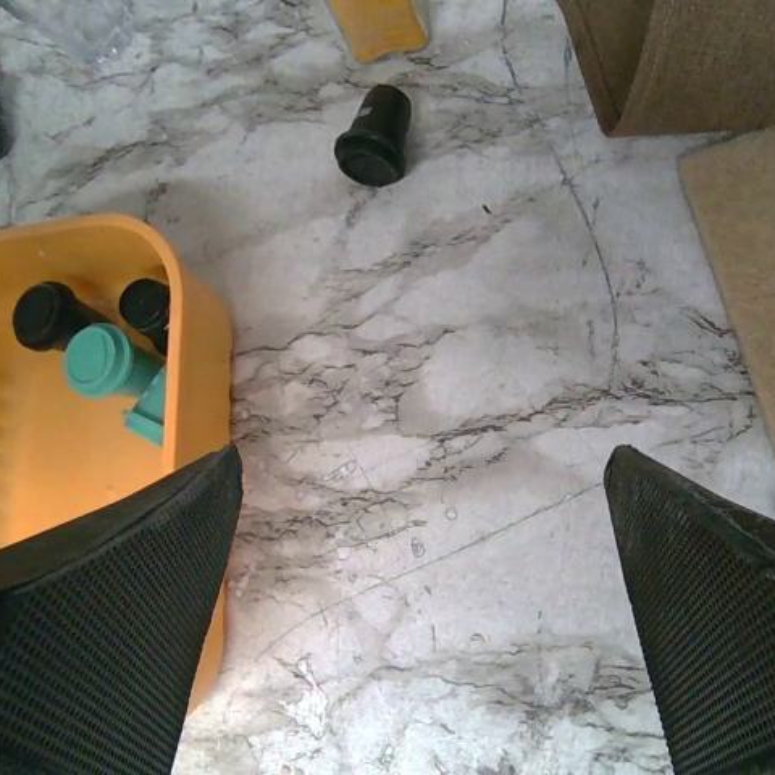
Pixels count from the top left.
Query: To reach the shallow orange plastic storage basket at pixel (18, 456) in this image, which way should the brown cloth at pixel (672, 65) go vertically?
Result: down
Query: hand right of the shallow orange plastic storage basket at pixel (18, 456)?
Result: yes
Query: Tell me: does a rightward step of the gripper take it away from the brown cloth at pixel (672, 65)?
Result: no
